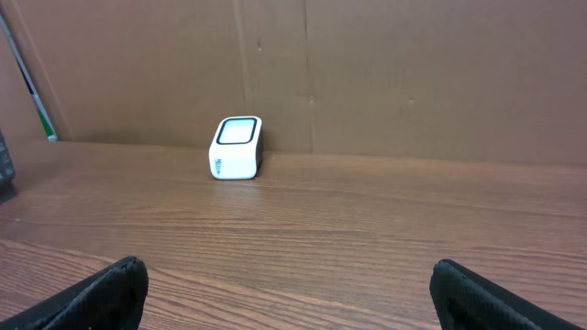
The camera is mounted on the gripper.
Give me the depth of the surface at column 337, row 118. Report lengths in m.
0.620
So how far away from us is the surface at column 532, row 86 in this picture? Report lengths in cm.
49.6
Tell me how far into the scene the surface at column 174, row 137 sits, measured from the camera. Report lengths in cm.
77.3
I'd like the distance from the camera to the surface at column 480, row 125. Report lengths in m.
0.545
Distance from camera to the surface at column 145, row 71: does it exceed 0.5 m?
Yes
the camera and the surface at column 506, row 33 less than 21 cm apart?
No
